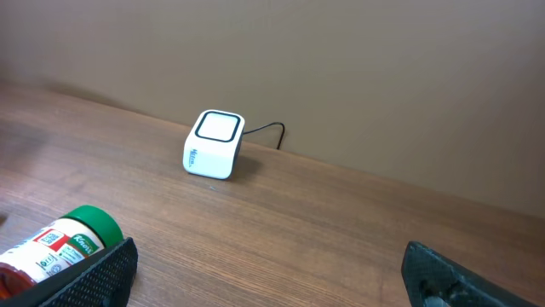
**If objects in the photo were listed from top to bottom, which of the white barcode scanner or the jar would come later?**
The jar.

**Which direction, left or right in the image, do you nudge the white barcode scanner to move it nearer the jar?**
Left.

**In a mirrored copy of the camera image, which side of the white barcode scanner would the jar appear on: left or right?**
Right.

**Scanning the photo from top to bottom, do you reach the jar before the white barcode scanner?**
No.

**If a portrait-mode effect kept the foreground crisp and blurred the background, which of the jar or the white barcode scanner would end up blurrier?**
The white barcode scanner.

